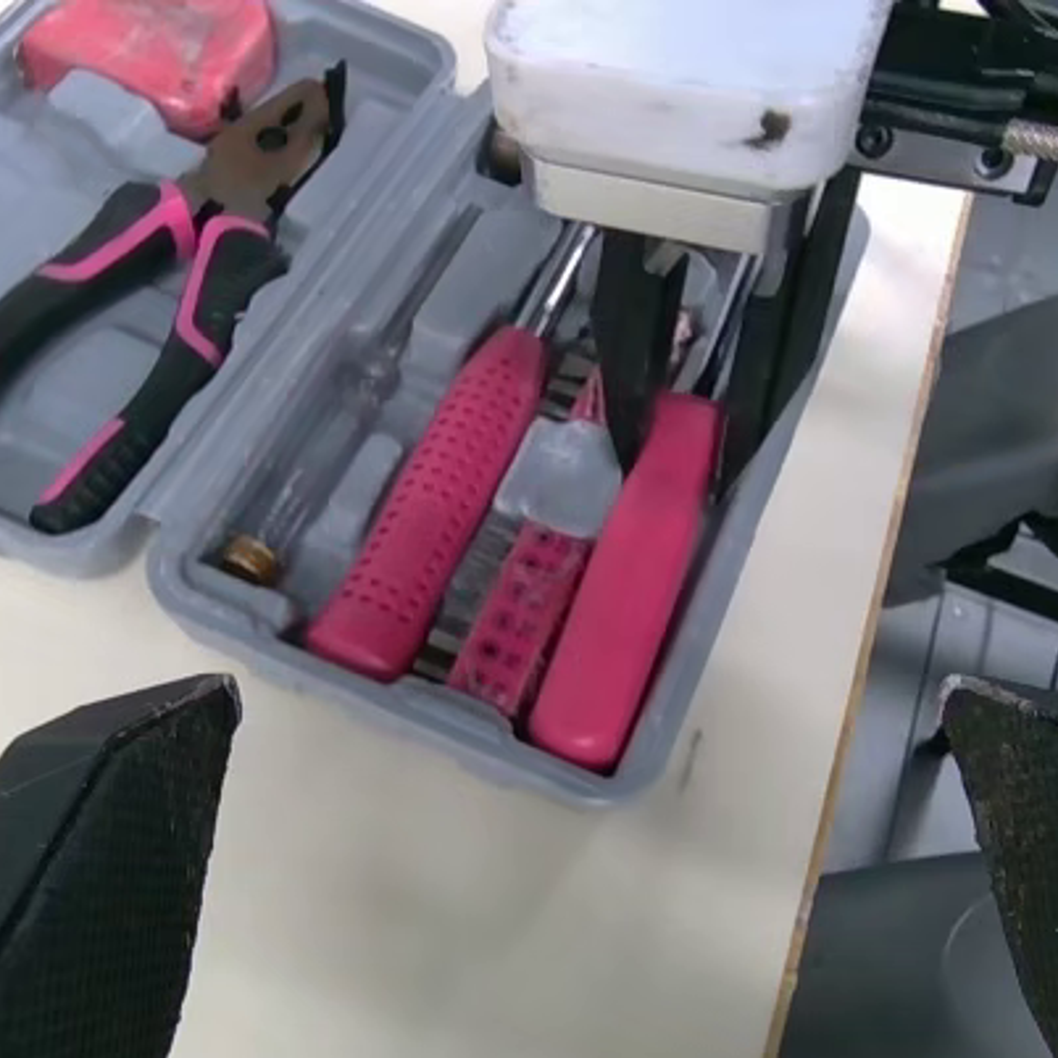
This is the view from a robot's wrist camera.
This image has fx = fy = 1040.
### How wide does the hand have to open to take the pink-handled screwdriver at (372, 630)?
21 millimetres

